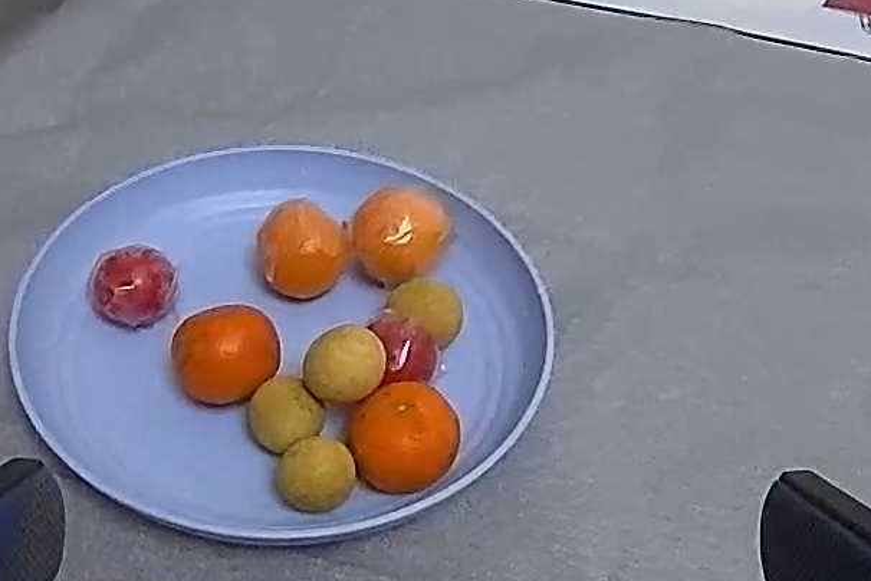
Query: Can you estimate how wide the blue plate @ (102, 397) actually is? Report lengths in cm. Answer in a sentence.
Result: For the blue plate @ (102, 397), the width is 19.6 centimetres.
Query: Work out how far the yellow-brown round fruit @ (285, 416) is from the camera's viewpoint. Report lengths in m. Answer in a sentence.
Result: The z-distance from the camera to the yellow-brown round fruit @ (285, 416) is 0.354 metres.
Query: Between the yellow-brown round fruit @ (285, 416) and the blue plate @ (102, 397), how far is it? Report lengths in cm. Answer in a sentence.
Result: The distance from the blue plate @ (102, 397) to the yellow-brown round fruit @ (285, 416) is 7.3 centimetres.
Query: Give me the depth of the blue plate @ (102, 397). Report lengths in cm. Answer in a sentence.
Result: The blue plate @ (102, 397) lies at roughly 37.5 centimetres from the camera.
